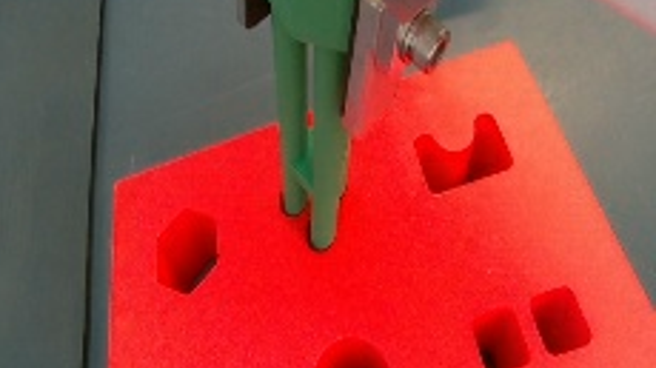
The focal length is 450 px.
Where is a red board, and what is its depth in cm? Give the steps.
Pixel: (486, 283)
Edge pixels: (115, 275), (631, 275)
Span in the image = 631 - 115 = 516 px
Actual span ≈ 23.3 cm
Distance from the camera = focal length · actual span / span in the image = 450 · 23.3 / 516 = 20.3 cm
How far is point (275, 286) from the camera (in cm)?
20.9
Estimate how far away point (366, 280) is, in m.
0.202
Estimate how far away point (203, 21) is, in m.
0.370
